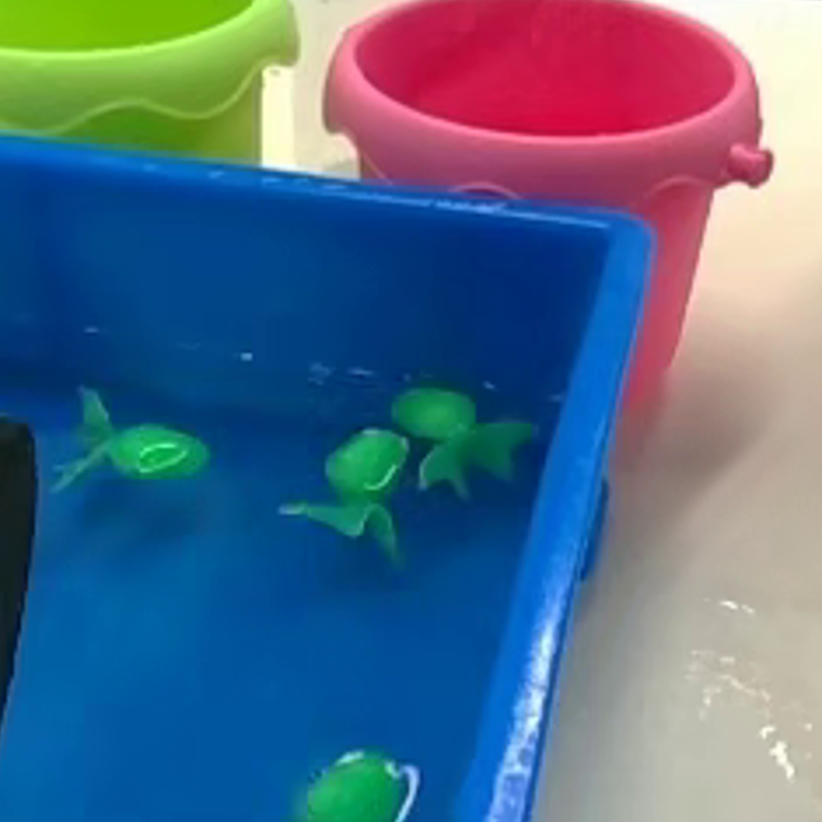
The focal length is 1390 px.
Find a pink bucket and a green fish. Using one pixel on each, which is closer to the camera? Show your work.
Pink bucket: at (564, 96), depth ≈ 41.1 cm
Green fish: at (438, 414), depth ≈ 34.2 cm
Compare the depths: 34.2 < 41.1
Closer: green fish
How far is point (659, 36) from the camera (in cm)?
39.1
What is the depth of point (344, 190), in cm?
32.7
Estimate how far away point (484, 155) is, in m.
0.330
